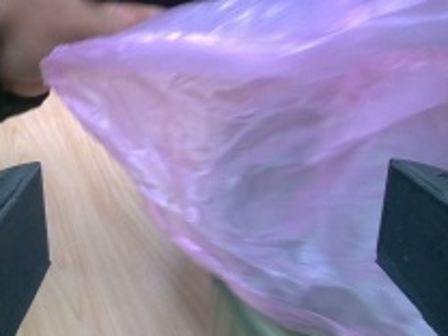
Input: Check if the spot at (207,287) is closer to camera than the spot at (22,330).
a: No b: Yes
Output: a
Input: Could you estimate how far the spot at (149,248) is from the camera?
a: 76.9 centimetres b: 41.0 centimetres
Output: b
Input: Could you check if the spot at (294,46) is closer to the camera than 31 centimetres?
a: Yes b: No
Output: a
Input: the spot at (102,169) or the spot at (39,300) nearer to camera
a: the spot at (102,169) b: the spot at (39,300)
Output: b
